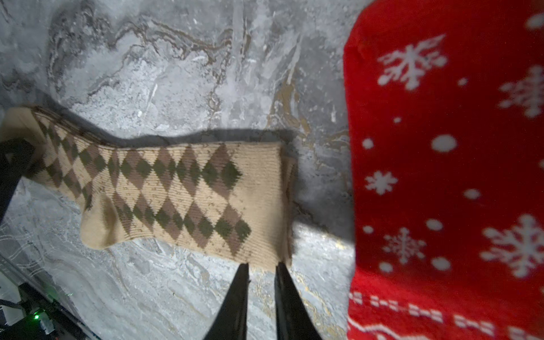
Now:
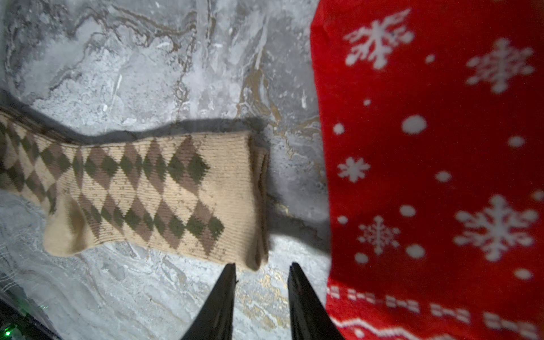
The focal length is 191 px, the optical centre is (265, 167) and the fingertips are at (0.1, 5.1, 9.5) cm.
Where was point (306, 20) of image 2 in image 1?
[339, 40]
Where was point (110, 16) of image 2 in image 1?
[149, 30]
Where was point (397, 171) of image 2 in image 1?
[425, 187]
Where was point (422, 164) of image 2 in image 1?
[450, 181]
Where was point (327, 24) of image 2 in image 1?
[362, 47]
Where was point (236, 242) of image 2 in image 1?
[263, 245]
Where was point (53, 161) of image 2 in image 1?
[90, 161]
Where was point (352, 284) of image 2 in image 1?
[375, 291]
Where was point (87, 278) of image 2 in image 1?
[113, 270]
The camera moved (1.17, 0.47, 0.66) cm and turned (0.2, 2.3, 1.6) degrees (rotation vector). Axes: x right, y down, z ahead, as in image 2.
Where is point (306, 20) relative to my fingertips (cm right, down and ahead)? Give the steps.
In image 1: (339, 40)
Lens distortion: small
With the camera's turn undone = (339, 40) rotated by (-0.2, -2.3, -1.6) degrees = (327, 41)
Disparity in x = 327 - 306 = 21 px
Pixels from centre = 327 - 265 = 62 px
Depth = (focal length * move right - pixels from centre * move ahead) / disparity = (191 * 1.17 - 62 * 0.66) / 21 = (223.47 - 40.92) / 21 = 182.55 / 21 = 8.7 cm
Right of the camera ≈ 1.9 cm
Down from the camera ≈ -6.2 cm
Offset = (right, down, depth) - fingertips = (1.9, -6.2, 8.7) - (0.1, 5.1, 9.5) = (1.8, -11.3, -0.8) cm
Between the fingers? no
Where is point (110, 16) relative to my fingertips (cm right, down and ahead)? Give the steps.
In image 1: (149, 30)
Lens distortion: small
With the camera's turn undone = (149, 30) rotated by (-0.2, -2.3, -1.6) degrees = (135, 31)
Disparity in x = 135 - 110 = 25 px
Pixels from centre = 135 - 265 = -130 px
Depth = (focal length * move right - pixels from centre * move ahead) / disparity = (191 * 1.17 - (-130) * 0.66) / 25 = (223.47 - (-85.8)) / 25 = 309.27 / 25 = 12.4 cm
Right of the camera ≈ -10.1 cm
Down from the camera ≈ -9.2 cm
Offset = (right, down, depth) - fingertips = (-10.1, -9.2, 12.4) - (0.1, 5.1, 9.5) = (-10.2, -14.3, 2.9) cm
Between the fingers? no
